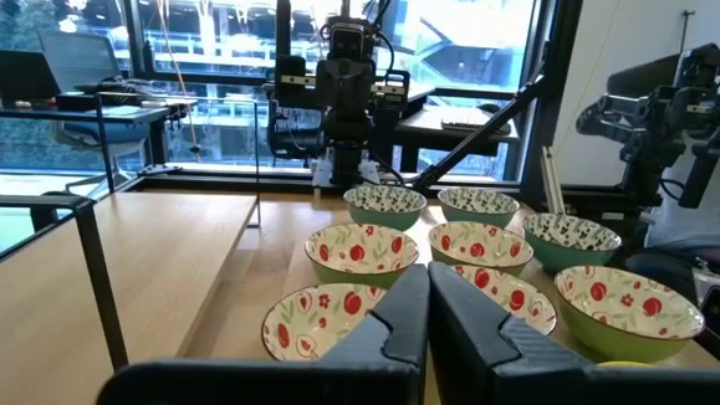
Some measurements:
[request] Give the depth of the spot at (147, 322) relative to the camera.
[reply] The depth is 31.9 cm.
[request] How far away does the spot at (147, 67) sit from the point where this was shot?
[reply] Roughly 303.6 cm.
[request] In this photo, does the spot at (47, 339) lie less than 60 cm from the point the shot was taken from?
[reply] yes
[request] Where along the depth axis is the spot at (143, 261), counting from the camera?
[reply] 41.0 cm.
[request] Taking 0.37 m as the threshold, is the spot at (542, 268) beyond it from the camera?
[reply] yes
